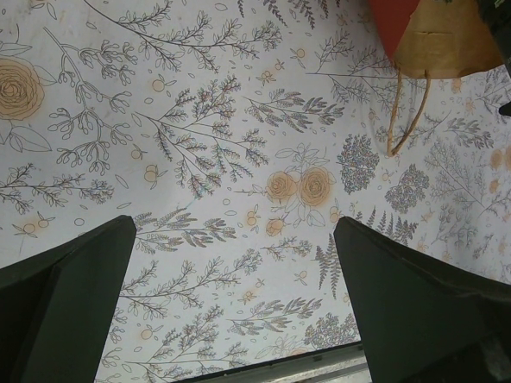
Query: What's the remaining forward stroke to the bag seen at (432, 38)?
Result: The bag seen at (432, 38): 10.7 inches.
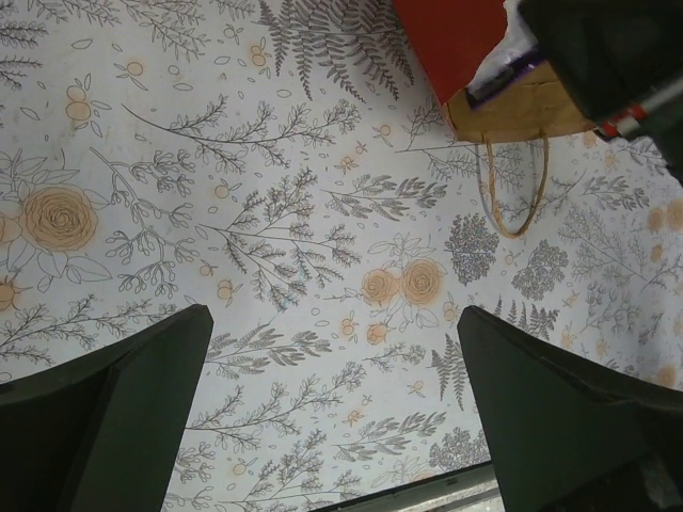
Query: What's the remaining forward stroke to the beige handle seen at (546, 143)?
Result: The beige handle seen at (546, 143): 9.9 inches.
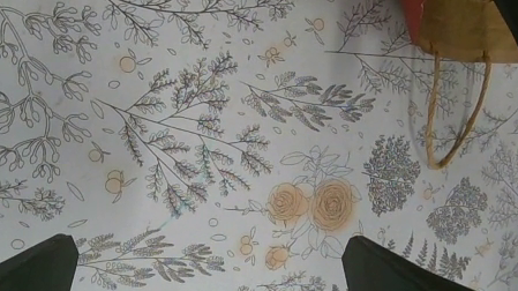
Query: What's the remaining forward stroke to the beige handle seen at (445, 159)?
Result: The beige handle seen at (445, 159): 6.8 inches.
